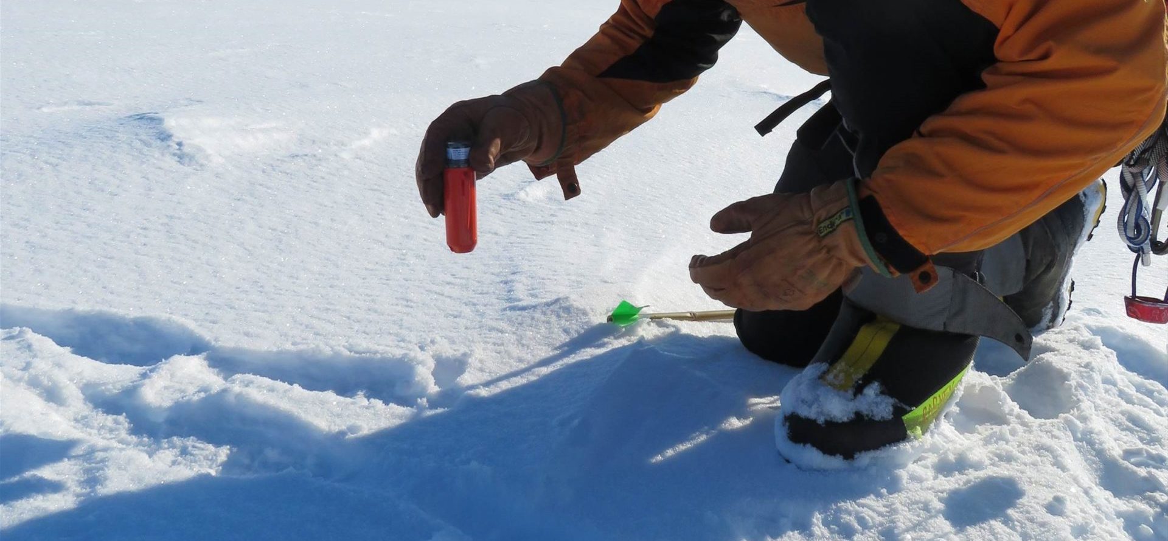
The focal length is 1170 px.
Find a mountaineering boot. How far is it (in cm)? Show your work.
Pixel: (872, 384)
Edges: (775, 429), (977, 338)
Apparent size = sqrt((977 - 775)^2 + (429 - 338)^2) = 222 px
True size: about 27.2 cm
Depth = focal length * true size / apparent size = 1170 * 27.2 / 222 = 143.4 cm
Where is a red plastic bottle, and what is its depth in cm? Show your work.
Pixel: (460, 199)
Edges: (457, 142), (463, 252)
Apparent size = sqrt((463 - 457)^2 + (252 - 142)^2) = 110 px
True size: about 14.1 cm
Depth = focal length * true size / apparent size = 1170 * 14.1 / 110 = 150.0 cm
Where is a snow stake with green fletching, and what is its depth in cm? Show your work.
Pixel: (636, 313)
Edges: (609, 314), (732, 316)
Apparent size = sqrt((732 - 609)^2 + (316 - 314)^2) = 123 px
True size: about 18.3 cm
Depth = focal length * true size / apparent size = 1170 * 18.3 / 123 = 174.1 cm
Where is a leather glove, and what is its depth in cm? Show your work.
Pixel: (783, 250)
Edges: (694, 280), (855, 224)
Apparent size = sqrt((855 - 694)^2 + (280 - 224)^2) = 170 px
True size: about 19.3 cm
Depth = focal length * true size / apparent size = 1170 * 19.3 / 170 = 132.8 cm
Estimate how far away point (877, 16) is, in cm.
132.7
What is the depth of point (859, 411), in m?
1.40
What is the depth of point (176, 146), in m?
2.27
